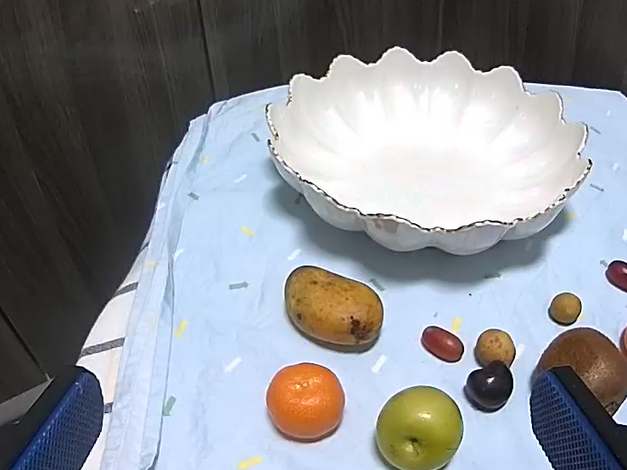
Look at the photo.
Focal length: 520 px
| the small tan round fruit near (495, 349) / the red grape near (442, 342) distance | 3.5 centimetres |
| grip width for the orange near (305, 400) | 4.4 centimetres |
